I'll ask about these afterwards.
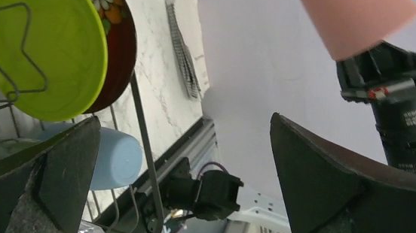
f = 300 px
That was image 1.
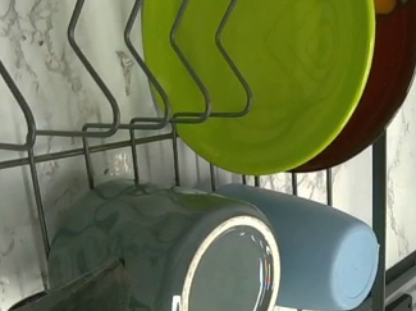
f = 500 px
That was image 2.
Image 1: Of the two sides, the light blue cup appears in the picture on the left.
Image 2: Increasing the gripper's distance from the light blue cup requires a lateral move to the left.
